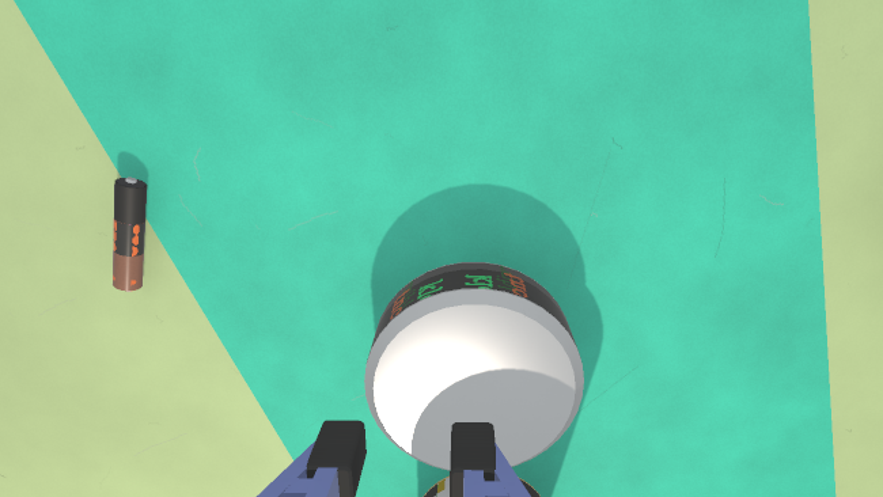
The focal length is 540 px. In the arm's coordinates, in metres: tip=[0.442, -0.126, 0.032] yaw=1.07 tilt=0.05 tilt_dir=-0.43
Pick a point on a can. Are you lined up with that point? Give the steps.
Can: pixel (473, 363)
Spot straight below the gripper: (435, 243)
Offset right in the picture: about 0.016 m
Offset up in the picture: about -0.033 m
Picture right, in the arm's axes = (cos(yaw), sin(yaw)) = (cos(1.07), sin(1.07)) = (0.480, 0.877)
Picture up, in the arm's axes = (-sin(yaw), cos(yaw)) = (-0.877, 0.480)
Move = offset right * picture right + offset up * picture up = 0.016 * (0.480, 0.877) + (-0.033) * (-0.877, 0.480) = (0.037, -0.002) m
Goal = tip + move = (0.442, -0.126) + (0.037, -0.002) = (0.479, -0.128) m
Distance to move = sqrt(0.037^2 + (-0.002)^2) = 0.037 m
Lined up (within 0.02 m)? 0.037 >= 0.02, so no
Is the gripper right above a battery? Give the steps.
Battery: pixel (129, 232)
Spot straight below the gripper: (435, 243)
Offset right in the picture: about -0.115 m
Offset up in the picture: about 0.006 m
Picture right, in the arm's axes = (cos(yaw), sin(yaw)) = (cos(1.07), sin(1.07)) = (0.480, 0.877)
Picture up, in the arm's axes = (-sin(yaw), cos(yaw)) = (-0.877, 0.480)
Move = offset right * picture right + offset up * picture up = -0.115 * (0.480, 0.877) + 0.006 * (-0.877, 0.480) = (-0.060, -0.098) m
Goal = tip + move = (0.442, -0.126) + (-0.060, -0.098) = (0.382, -0.224) m
Distance to move = sqrt((-0.060)^2 + (-0.098)^2) = 0.115 m
Lined up (within 0.02 m)? 0.115 >= 0.02, so no
